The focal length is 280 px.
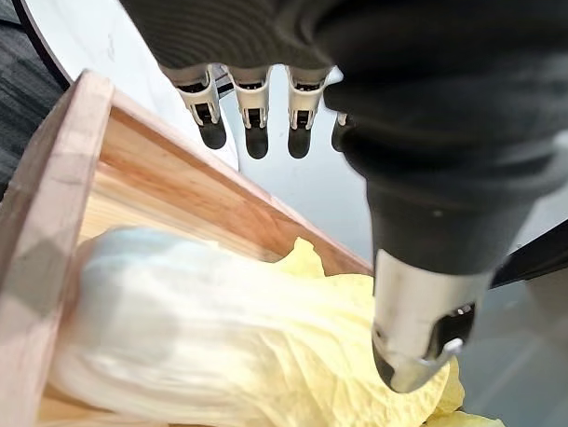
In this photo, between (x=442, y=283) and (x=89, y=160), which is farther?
(x=89, y=160)

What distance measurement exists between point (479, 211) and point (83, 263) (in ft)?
0.46

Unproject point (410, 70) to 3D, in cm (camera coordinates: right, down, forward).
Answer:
(2.3, -2.6, 5.2)

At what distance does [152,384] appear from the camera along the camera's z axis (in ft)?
0.36

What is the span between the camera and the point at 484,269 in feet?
0.22

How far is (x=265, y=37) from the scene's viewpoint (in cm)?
7.7

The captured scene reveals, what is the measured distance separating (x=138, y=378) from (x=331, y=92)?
0.405 feet

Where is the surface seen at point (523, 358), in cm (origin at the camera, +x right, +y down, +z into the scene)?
(34.7, 21.0, 39.7)

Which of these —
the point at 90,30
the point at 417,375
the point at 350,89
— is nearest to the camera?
the point at 350,89

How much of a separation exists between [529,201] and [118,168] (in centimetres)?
20.3

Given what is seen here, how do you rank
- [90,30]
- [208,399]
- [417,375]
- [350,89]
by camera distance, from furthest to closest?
[90,30] > [208,399] > [417,375] > [350,89]

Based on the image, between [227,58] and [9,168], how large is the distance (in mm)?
815

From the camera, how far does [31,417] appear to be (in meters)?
0.09

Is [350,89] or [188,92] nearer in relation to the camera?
[350,89]

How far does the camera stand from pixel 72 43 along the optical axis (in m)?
0.51

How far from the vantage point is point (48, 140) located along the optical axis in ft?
0.43

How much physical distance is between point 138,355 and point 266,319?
56 millimetres

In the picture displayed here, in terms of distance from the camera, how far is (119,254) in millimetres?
126

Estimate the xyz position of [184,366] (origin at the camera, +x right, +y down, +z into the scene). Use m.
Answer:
(-0.040, 0.062, 0.113)

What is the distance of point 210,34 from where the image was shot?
0.08 m

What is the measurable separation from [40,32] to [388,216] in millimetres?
634

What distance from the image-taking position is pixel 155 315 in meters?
0.12

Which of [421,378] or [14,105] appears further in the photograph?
[14,105]
